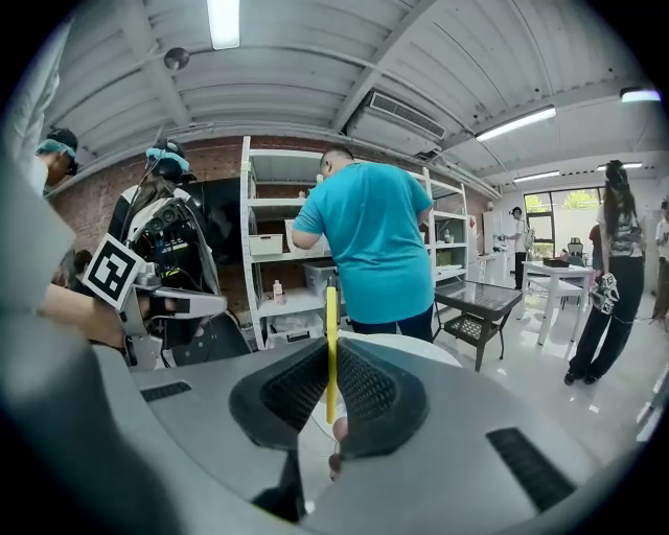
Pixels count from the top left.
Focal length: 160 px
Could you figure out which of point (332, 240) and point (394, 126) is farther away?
Point (394, 126).
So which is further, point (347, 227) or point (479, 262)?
Point (479, 262).
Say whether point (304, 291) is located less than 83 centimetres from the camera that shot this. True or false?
False.
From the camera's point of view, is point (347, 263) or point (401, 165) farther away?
Point (401, 165).
